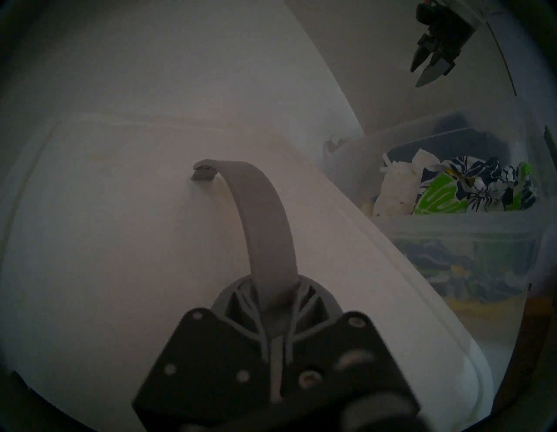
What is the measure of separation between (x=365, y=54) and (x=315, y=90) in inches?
7.62

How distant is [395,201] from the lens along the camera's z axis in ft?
1.30

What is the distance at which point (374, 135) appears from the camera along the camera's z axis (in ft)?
2.55

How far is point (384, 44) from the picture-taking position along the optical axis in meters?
0.53

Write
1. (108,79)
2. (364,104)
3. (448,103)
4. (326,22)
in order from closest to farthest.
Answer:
(108,79)
(448,103)
(326,22)
(364,104)

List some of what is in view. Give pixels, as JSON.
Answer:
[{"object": "grey strap handle", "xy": [265, 223]}]

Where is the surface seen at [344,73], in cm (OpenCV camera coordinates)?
(23.2, -48.8, 67.8)

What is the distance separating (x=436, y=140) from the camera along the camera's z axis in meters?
0.62

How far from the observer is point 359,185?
0.78 metres

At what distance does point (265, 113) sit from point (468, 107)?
1.939ft

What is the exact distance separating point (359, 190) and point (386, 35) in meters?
0.49

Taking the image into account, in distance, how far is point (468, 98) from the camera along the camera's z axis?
1.570ft

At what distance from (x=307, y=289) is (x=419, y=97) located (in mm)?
756

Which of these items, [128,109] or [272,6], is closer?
[128,109]

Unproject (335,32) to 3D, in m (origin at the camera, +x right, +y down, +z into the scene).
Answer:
(0.187, -0.580, 0.590)

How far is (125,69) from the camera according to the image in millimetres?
377

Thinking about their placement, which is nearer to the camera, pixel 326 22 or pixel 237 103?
pixel 237 103

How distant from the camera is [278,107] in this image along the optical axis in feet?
1.93
